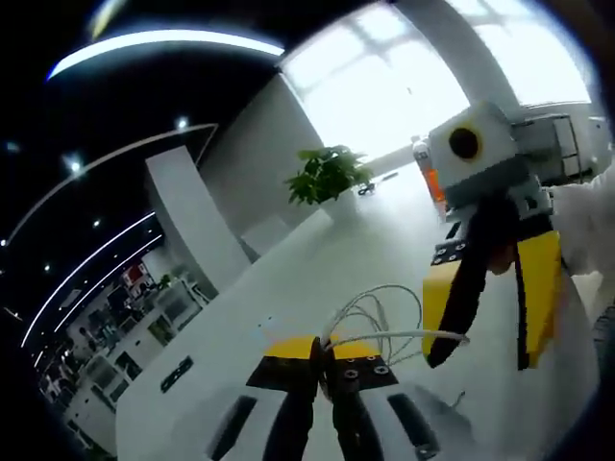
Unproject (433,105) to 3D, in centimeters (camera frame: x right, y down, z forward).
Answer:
(115.0, -135.6, 140.8)

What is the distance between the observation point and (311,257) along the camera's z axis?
683 mm

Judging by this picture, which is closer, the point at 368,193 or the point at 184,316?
the point at 368,193

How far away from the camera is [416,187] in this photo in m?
0.778

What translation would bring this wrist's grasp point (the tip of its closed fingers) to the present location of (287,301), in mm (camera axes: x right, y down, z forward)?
(-72, 98, 370)

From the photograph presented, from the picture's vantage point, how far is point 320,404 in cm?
19.1

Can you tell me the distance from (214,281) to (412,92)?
319.3 centimetres

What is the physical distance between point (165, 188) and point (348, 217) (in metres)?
2.443

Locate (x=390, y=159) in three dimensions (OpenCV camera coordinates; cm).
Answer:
(77.7, -87.6, 192.7)

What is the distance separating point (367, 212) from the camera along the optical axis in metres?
0.823

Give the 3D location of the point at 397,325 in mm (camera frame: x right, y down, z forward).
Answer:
(113, 118, 255)

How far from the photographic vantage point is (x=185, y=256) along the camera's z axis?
2328 millimetres

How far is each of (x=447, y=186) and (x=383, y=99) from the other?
6.979ft

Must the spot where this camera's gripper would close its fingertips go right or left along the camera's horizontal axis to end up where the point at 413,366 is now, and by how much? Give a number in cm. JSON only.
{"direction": "right", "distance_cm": 11.3}

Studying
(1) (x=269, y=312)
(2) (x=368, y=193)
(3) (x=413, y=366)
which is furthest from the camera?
(2) (x=368, y=193)

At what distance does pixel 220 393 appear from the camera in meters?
0.269

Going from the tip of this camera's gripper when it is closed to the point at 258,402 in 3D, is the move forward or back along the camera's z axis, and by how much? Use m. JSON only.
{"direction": "back", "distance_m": 0.073}

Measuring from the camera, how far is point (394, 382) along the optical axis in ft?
0.199

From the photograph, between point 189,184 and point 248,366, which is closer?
point 248,366

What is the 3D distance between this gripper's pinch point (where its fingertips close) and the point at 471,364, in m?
0.183

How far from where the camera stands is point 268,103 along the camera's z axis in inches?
80.98

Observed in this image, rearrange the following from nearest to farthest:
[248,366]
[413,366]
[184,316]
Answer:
[413,366] < [248,366] < [184,316]

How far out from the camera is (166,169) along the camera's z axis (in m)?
2.004

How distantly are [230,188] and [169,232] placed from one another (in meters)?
1.200

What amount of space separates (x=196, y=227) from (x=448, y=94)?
3289 mm

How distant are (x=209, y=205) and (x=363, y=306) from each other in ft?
8.982

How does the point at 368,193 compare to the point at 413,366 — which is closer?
the point at 413,366
